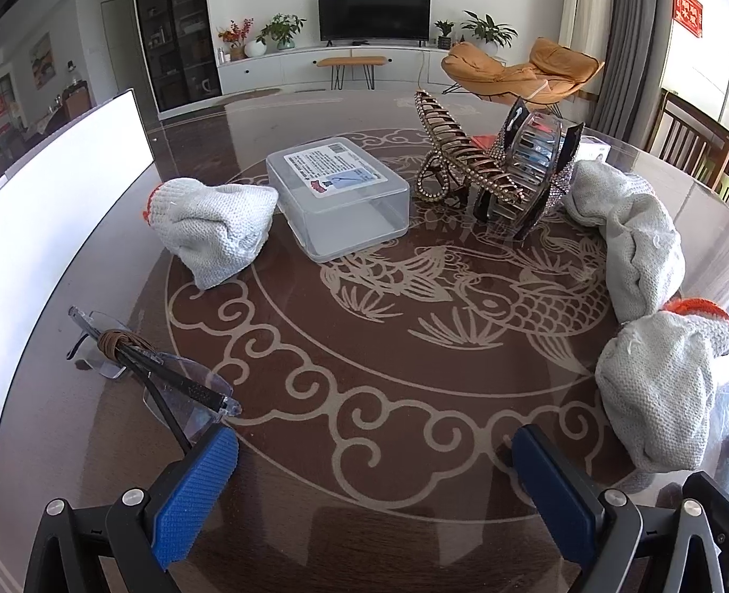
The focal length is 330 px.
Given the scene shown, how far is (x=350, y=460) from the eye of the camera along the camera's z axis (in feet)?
0.337

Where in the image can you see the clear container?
(336, 199)

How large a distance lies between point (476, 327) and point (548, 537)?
0.308ft

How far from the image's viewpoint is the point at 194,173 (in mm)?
262

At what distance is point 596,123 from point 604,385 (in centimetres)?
270.4

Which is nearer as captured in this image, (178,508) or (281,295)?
(178,508)

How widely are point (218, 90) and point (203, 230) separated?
3.153 meters

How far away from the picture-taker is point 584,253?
0.576 feet

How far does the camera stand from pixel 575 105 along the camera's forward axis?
1785 mm

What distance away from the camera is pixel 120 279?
171 mm

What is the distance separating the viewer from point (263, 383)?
123 mm

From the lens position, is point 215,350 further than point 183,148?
No

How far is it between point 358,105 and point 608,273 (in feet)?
1.154

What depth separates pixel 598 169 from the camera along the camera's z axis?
0.172 metres

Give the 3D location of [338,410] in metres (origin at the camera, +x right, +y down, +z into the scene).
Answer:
(-0.010, 0.042, 0.115)

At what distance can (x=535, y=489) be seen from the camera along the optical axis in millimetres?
76

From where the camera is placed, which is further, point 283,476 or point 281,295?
point 281,295

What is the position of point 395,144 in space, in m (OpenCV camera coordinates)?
(0.027, -0.137, 0.271)
